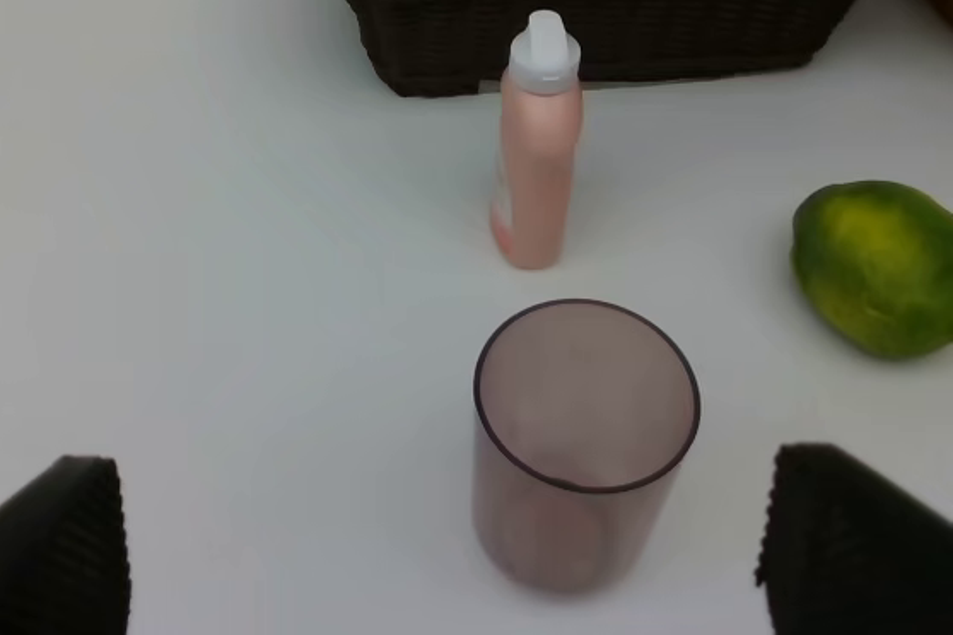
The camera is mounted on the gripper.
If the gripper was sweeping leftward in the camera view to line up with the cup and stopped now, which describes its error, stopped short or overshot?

Overshot

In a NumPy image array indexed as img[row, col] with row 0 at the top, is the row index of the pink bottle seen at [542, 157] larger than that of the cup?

No

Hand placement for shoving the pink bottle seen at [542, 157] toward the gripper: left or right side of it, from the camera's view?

Right

